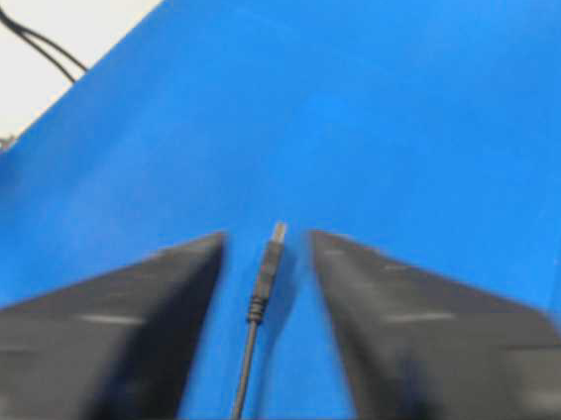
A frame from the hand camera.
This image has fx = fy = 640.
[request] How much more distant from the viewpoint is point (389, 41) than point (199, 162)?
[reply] 3.4 in
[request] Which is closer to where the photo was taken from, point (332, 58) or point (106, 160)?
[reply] Point (106, 160)
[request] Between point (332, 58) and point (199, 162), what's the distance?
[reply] 4.7 in
